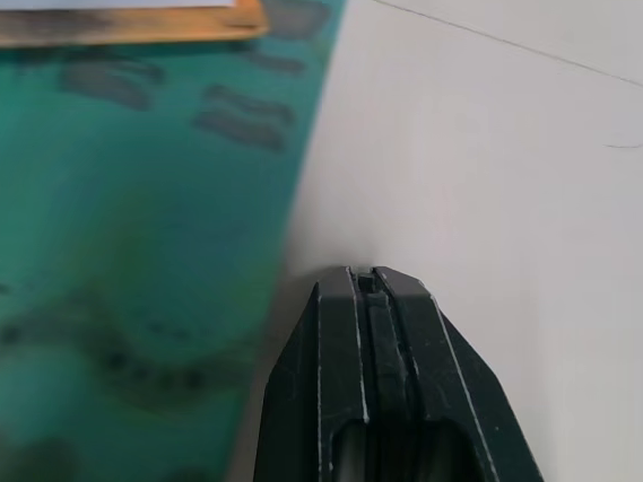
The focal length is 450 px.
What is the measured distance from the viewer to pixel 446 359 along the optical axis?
0.065 metres

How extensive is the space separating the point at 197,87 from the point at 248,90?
0.012 metres

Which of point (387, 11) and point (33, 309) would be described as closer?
point (33, 309)

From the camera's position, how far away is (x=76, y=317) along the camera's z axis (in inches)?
3.10

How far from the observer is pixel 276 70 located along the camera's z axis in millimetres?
107

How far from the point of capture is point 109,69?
0.098 meters

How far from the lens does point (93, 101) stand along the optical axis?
96 mm

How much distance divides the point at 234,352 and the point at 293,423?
0.026m

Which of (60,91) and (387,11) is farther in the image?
(387,11)

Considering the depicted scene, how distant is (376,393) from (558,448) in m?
0.059

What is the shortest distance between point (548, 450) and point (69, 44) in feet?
0.446

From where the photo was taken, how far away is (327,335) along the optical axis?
0.067 meters

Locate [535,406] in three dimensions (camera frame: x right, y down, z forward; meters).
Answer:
(0.047, 0.036, 0.098)

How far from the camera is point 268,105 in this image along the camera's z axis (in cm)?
10.4

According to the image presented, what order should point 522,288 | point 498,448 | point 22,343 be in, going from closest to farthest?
point 498,448, point 22,343, point 522,288

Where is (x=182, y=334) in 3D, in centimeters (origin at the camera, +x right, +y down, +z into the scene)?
(-2.5, 1.7, 8.0)

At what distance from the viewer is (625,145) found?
0.144 meters
